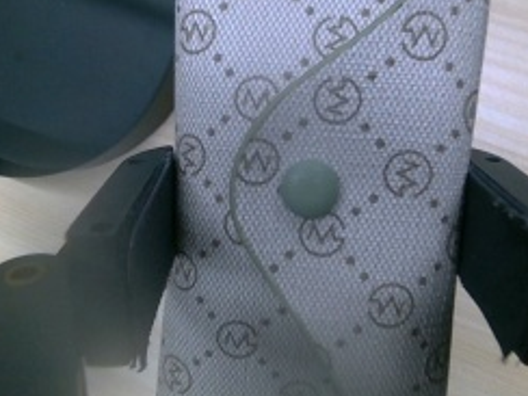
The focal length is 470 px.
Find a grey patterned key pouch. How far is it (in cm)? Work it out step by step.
Position in the image: (327, 185)
Edges: (179, 170), (462, 183)
Apparent span = √((462 - 179)² + (183 - 170)²) = 283 px
Physical span ≈ 4.7 cm
Depth = focal length · physical span / apparent span = 470 · 4.7 / 283 = 7.8 cm
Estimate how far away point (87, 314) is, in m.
0.066
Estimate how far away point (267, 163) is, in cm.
7.5
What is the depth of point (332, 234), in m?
0.076
